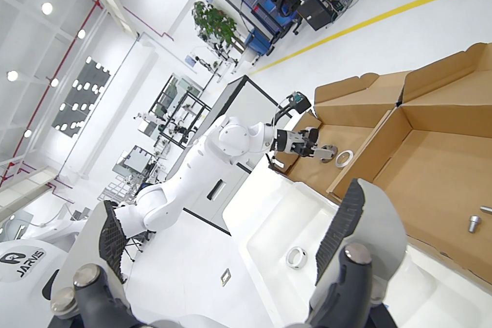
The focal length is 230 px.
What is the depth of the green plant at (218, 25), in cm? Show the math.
Real span: about 100.2 cm
Endpoints: (192, 10), (234, 35)
Span in pixels = sqrt((234 - 192)^2 + (35 - 10)^2) = 49 px
Depth = focal length * real span / span in pixels = 230 * 100.2 / 49 = 470.3 cm
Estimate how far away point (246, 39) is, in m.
5.211
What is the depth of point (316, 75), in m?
2.854
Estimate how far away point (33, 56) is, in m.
4.012
